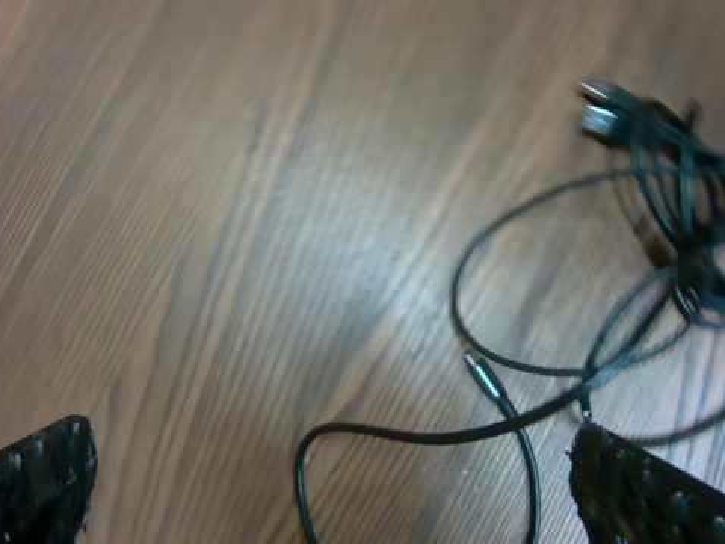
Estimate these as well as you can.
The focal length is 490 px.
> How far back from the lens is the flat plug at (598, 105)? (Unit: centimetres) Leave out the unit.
29.5
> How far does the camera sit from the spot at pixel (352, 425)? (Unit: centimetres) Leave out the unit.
27.6
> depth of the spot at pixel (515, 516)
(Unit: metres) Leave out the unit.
0.269
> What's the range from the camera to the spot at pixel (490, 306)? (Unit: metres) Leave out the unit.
0.283
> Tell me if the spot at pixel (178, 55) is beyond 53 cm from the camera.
no
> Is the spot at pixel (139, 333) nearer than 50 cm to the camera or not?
yes
